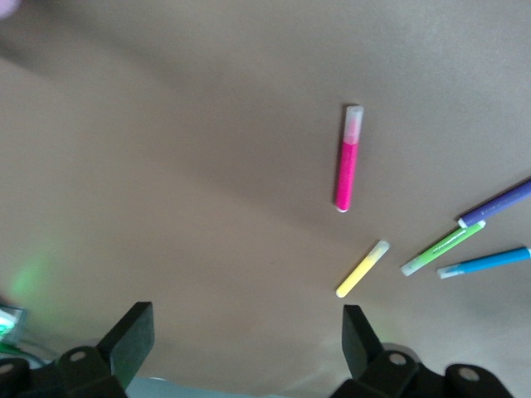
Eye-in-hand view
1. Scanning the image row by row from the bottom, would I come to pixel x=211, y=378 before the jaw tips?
Yes.
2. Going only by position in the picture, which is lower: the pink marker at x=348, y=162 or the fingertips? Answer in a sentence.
In the picture, the fingertips appear lower than the pink marker at x=348, y=162.
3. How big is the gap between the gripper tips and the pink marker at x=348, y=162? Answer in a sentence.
Measured at the fingertips, my distance to the pink marker at x=348, y=162 is 8.8 inches.
